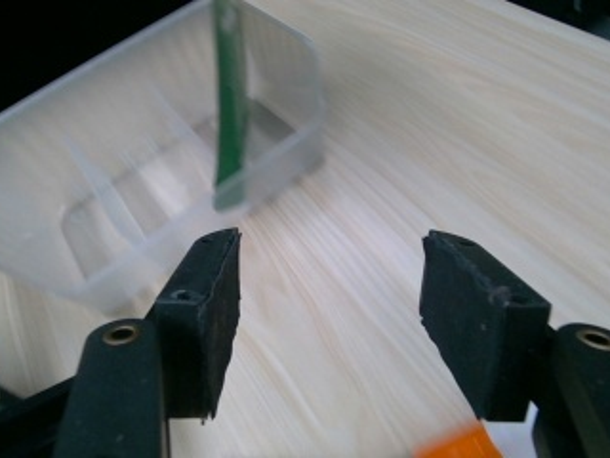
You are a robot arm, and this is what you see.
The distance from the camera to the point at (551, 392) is 2.7 in.
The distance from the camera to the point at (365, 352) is 9.7 in.
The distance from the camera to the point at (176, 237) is 10.7 in.
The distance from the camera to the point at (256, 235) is 12.1 in.
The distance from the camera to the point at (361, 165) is 12.8 in.
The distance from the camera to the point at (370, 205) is 11.9 in.
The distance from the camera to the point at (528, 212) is 10.9 in.
